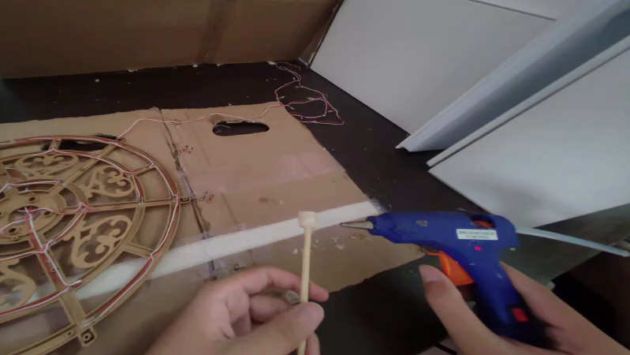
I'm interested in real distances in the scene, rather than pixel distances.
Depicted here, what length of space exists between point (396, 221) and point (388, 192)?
5.97 inches

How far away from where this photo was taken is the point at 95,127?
9.82 inches

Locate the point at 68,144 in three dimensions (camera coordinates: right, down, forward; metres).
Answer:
(-0.280, -0.047, 0.220)

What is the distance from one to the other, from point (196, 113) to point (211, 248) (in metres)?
0.253

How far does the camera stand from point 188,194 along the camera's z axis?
243 millimetres

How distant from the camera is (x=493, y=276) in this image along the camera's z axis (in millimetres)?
238

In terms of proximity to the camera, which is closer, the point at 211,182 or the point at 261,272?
the point at 261,272

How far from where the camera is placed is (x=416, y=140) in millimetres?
430

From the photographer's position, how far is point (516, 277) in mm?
241

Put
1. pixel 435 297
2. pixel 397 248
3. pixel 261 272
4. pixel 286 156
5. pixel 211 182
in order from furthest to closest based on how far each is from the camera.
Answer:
1. pixel 286 156
2. pixel 397 248
3. pixel 211 182
4. pixel 435 297
5. pixel 261 272

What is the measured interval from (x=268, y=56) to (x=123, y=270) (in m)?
0.598

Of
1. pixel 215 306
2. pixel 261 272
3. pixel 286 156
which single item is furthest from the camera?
pixel 286 156

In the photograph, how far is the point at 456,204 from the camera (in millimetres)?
403

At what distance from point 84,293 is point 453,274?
0.276 metres

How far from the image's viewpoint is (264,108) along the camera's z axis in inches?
15.80

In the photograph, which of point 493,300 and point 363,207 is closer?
point 493,300

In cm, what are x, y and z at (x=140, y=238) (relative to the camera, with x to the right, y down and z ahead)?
(-15.5, 7.5, 20.3)

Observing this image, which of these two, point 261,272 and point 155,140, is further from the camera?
point 155,140

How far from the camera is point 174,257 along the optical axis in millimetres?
205

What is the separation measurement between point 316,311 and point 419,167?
0.322m

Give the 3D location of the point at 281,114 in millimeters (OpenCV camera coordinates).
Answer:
(-54, -137, 403)

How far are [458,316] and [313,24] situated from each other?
610 millimetres

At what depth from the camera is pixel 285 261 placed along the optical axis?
0.239 m
